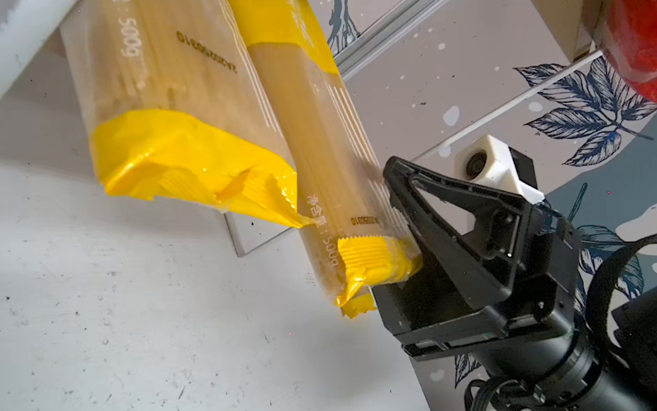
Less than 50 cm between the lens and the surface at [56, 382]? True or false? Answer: true
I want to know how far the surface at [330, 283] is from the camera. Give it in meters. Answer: 0.177 m
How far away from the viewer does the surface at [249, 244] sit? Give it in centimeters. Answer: 44.0 cm
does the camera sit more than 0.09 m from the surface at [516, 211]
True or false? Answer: true
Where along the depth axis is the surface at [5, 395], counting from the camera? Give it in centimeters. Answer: 18.8 cm
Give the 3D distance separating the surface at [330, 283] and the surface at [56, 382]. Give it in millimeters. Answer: 172 mm
